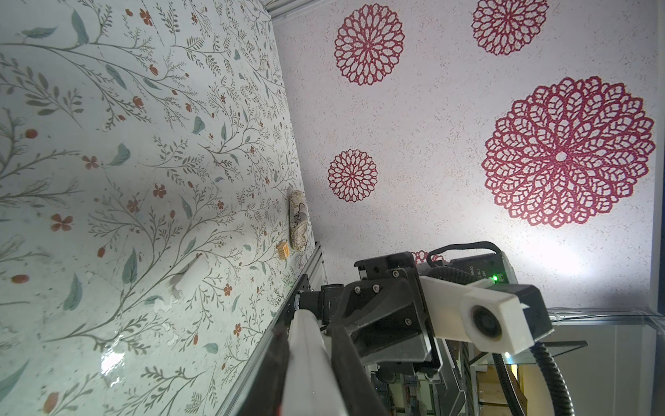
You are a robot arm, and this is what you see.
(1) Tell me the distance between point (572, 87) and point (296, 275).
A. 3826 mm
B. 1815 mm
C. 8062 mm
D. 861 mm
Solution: D
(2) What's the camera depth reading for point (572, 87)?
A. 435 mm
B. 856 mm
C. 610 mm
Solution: C
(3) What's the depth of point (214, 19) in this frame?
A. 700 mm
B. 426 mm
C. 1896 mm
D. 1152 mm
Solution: B
